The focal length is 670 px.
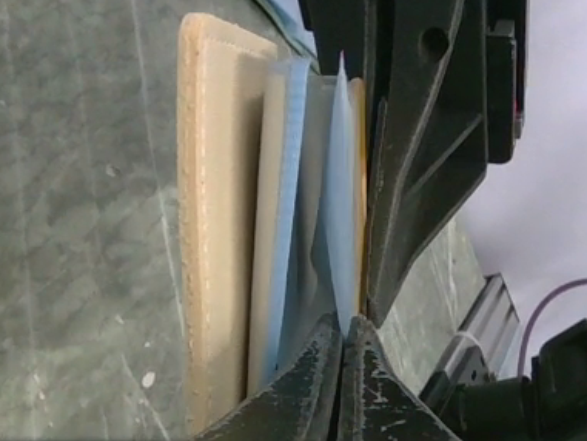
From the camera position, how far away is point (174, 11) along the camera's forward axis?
1.302ft

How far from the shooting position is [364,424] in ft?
0.274

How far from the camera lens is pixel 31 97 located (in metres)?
0.291

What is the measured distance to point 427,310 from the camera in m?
0.573

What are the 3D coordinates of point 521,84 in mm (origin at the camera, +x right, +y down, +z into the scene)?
(79, -47, 223)

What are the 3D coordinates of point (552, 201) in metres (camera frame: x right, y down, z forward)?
(0.300, -0.023, 0.740)

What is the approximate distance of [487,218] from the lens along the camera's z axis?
0.784 m

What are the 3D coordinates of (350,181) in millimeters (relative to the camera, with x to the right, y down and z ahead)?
(13, -8, 143)

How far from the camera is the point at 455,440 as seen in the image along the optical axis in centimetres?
7.6

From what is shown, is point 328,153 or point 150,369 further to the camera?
point 150,369

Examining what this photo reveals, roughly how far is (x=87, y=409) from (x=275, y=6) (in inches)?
12.58

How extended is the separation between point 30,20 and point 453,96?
192mm

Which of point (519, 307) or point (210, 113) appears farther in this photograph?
point (519, 307)

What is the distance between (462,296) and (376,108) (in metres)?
0.506

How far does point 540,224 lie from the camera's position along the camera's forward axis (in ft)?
2.475

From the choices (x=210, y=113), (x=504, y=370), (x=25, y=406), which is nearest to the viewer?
(x=210, y=113)

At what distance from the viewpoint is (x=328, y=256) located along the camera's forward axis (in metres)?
0.143

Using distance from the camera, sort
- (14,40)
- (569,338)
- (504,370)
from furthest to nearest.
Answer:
(504,370) > (569,338) > (14,40)

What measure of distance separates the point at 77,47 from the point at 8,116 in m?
0.060

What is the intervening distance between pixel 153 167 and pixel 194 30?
226mm

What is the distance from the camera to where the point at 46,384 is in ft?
0.829

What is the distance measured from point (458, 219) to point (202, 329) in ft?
2.095

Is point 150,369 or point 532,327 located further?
point 532,327
